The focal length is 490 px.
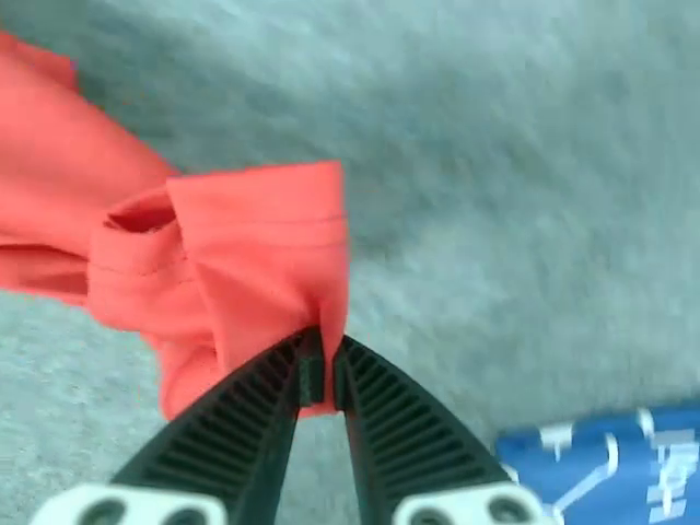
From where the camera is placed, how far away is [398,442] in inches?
3.64

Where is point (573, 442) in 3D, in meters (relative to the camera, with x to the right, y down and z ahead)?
(0.103, 0.087, 0.240)

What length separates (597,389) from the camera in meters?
0.24

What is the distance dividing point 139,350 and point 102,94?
0.368 ft

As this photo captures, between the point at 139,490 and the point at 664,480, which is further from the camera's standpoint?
the point at 664,480

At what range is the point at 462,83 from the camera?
19.8cm

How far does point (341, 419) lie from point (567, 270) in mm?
128

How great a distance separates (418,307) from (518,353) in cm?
5.5

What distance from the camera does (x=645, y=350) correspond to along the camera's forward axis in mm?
238

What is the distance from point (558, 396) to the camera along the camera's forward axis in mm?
245

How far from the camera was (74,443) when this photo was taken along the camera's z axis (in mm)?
244

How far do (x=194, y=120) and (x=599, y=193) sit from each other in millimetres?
173

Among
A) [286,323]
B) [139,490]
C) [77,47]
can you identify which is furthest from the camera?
[77,47]

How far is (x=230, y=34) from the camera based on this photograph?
189mm

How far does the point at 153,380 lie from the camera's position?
234 millimetres

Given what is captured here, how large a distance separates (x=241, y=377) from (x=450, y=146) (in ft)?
0.45

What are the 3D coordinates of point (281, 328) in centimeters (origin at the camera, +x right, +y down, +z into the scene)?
(-2.3, 1.9, 14.4)

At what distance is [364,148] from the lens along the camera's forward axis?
0.20m

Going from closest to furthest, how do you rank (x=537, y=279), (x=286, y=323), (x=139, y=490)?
(x=139, y=490) → (x=286, y=323) → (x=537, y=279)

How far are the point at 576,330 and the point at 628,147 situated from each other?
0.280 ft

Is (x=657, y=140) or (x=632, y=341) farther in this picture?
(x=632, y=341)

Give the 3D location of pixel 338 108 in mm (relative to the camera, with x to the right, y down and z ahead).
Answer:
(-9, -62, 199)
